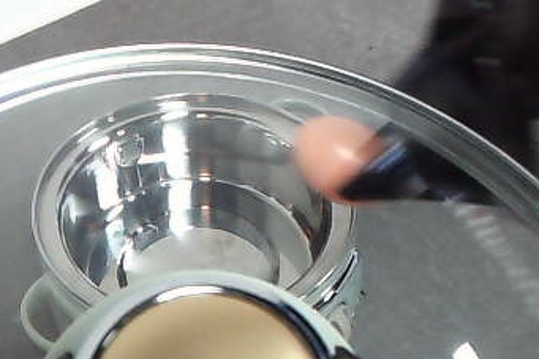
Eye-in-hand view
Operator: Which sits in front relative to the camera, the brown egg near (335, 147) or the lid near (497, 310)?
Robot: The brown egg.
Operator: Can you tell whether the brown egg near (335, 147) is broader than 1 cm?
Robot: Yes.
